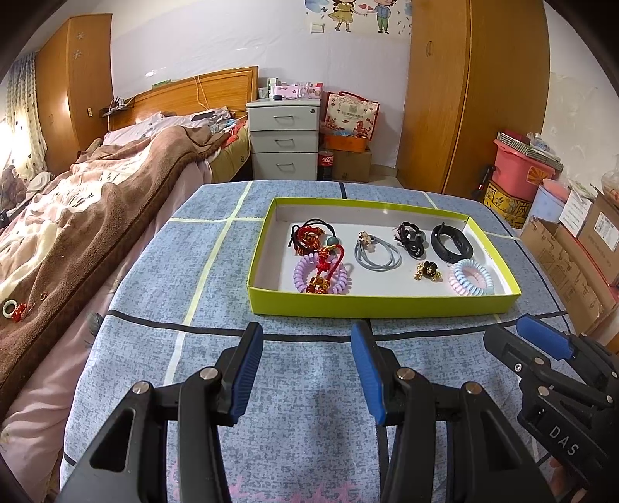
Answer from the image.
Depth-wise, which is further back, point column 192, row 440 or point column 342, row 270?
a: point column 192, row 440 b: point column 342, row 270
b: point column 342, row 270

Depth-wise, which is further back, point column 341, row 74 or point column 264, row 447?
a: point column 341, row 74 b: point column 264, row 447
a: point column 341, row 74

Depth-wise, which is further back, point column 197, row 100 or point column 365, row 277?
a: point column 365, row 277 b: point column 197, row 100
b: point column 197, row 100

